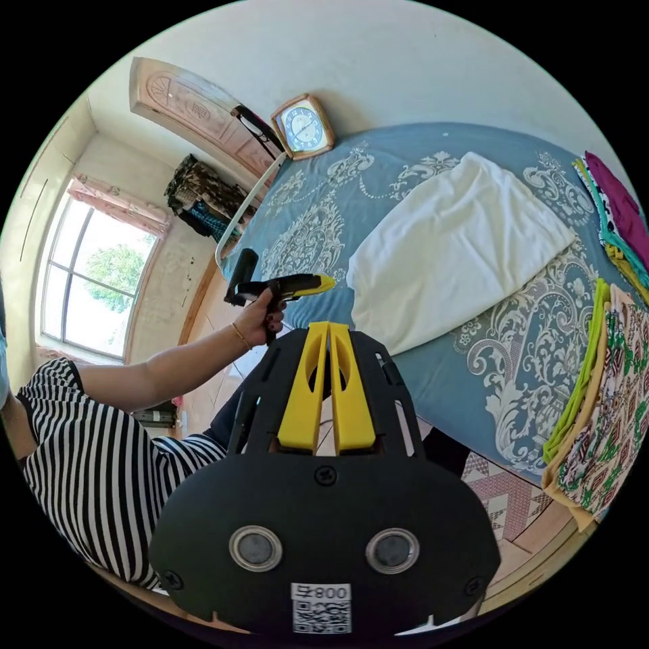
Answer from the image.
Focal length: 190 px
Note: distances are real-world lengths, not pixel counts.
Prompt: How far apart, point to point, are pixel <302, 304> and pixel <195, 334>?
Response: 316.9 centimeters

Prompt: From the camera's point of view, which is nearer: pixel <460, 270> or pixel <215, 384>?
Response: pixel <460, 270>

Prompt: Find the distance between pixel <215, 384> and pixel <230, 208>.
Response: 208.9 centimeters

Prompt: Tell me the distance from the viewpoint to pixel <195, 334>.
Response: 285.5 centimeters

